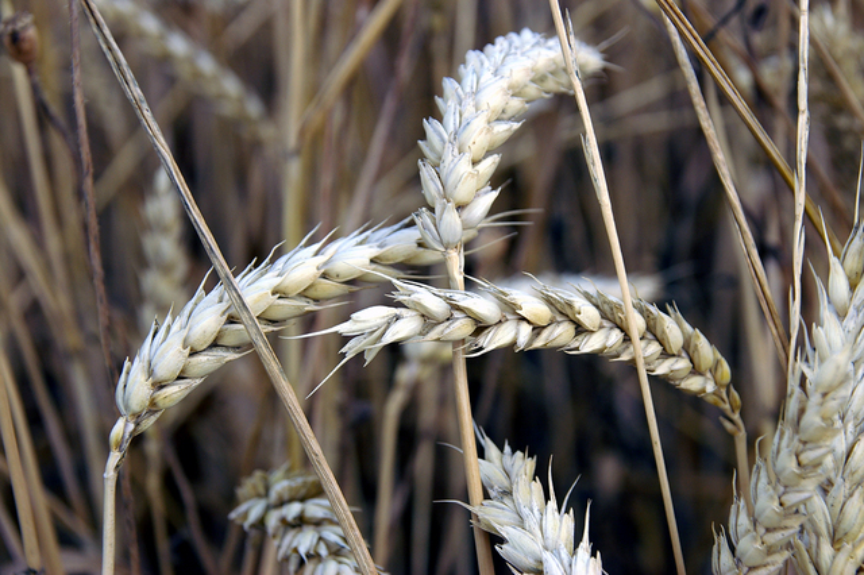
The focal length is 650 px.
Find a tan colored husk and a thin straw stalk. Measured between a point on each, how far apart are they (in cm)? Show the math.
Tan colored husk: at (548, 332), depth ≈ 13.4 cm
Thin straw stalk: at (732, 196), depth ≈ 15.4 cm
Offset in the image plane ≈ 5.6 cm
Depth offset = 15.4 - 13.4 = 2.0 cm
Distance = √(offset in the image plane² + depth offset²) = √(5.6² + 2.0²) = 5.9 cm
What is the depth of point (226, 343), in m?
0.136
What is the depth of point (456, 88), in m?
0.143
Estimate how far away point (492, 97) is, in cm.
13.7
